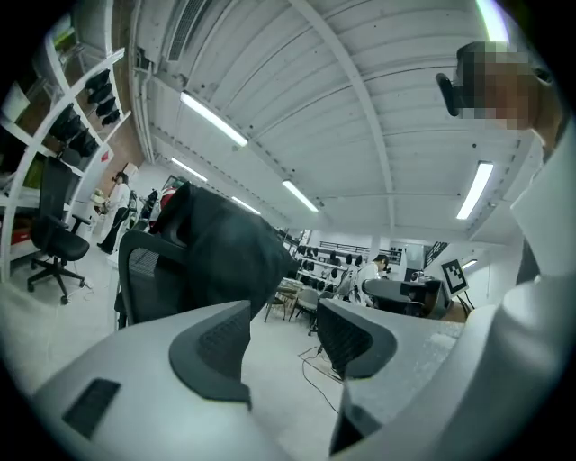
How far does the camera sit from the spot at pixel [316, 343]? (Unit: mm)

2091 mm.

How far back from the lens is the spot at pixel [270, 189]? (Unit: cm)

391.8 cm.

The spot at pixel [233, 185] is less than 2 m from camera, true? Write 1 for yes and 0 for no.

0

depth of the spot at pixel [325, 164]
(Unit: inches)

90.2 in.

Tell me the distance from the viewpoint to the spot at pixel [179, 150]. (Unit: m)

2.834 m.

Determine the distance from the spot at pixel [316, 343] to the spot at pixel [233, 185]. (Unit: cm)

473.6 cm.

